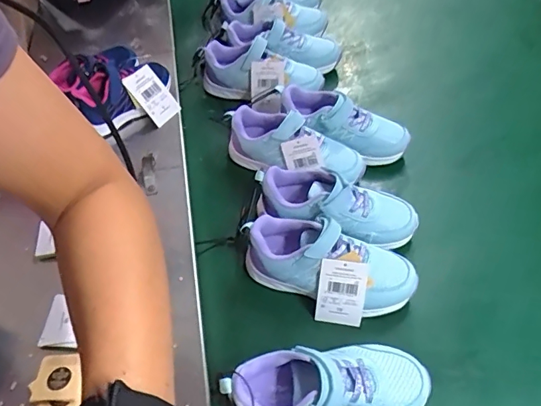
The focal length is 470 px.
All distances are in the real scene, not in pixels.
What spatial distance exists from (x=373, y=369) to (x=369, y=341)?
4.0 cm

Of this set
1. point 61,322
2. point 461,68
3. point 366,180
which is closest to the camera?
point 61,322

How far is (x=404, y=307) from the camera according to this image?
1.671ft

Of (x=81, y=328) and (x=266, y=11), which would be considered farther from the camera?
(x=266, y=11)

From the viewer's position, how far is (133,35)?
3.175ft

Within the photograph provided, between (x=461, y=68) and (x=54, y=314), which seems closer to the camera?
(x=54, y=314)

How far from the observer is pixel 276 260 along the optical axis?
50.8cm

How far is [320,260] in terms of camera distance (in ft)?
1.607

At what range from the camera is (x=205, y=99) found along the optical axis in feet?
2.478

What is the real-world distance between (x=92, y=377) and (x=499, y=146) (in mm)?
638

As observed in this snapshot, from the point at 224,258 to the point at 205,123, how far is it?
0.245 meters

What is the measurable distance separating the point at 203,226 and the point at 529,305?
0.390 m

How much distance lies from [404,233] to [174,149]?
0.322 m

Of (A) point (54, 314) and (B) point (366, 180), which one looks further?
(B) point (366, 180)

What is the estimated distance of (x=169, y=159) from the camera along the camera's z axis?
635 millimetres

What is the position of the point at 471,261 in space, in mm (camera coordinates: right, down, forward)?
(247, 71, 577)

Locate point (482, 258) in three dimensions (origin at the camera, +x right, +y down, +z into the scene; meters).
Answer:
(0.258, 0.067, 0.573)

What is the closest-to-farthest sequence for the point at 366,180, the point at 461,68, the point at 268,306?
the point at 268,306
the point at 366,180
the point at 461,68

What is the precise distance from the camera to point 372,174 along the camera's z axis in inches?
25.40

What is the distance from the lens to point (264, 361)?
17.04 inches

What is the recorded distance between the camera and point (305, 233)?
520mm

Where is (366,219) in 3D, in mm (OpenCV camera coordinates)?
(110, 19, 542)

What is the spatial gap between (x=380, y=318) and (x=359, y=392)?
0.107 metres
